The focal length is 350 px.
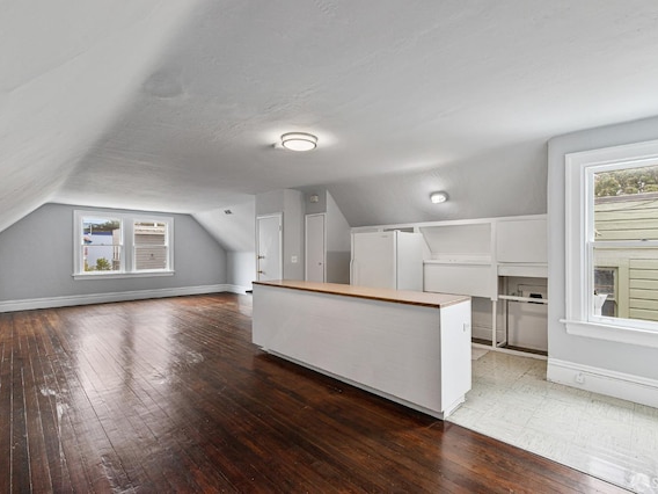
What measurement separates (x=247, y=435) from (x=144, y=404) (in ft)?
3.44

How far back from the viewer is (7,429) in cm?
242

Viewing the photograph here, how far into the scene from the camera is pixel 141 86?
213 centimetres

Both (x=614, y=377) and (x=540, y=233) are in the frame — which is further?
(x=540, y=233)

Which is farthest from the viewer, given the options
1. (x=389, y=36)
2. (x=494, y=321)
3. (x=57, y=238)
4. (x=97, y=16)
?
(x=57, y=238)

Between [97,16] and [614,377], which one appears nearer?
[97,16]

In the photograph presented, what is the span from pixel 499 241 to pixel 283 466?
3524 mm

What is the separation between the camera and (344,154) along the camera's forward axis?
3.71 m

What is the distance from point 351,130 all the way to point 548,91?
4.73 feet

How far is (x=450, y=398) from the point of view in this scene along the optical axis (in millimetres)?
2513

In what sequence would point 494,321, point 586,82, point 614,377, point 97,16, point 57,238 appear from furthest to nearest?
point 57,238 → point 494,321 → point 614,377 → point 586,82 → point 97,16

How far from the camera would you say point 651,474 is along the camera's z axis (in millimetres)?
1835

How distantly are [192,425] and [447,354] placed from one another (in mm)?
1873

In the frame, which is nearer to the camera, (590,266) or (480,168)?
(590,266)

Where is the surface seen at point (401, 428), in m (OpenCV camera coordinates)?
(0.50, 1.25, 2.36)

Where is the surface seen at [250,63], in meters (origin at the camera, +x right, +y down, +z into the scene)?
(-0.42, -0.99, 1.88)

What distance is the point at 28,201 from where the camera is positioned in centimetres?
481

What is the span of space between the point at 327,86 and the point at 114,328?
5.15 m

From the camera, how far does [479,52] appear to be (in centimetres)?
174

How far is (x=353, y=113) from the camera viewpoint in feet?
8.48

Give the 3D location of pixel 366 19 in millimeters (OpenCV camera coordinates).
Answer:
(165, -991, 1498)

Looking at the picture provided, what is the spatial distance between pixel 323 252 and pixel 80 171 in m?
3.43

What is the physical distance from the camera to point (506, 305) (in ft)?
14.7
